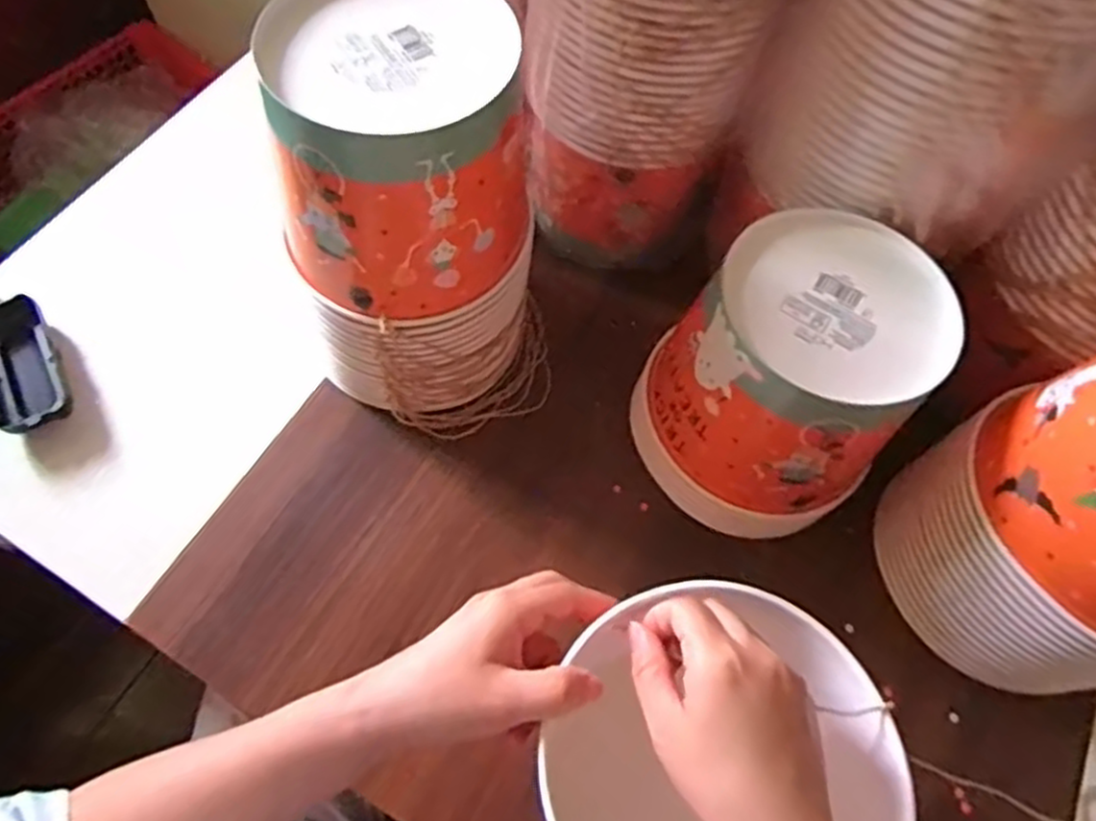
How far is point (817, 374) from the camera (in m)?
0.41
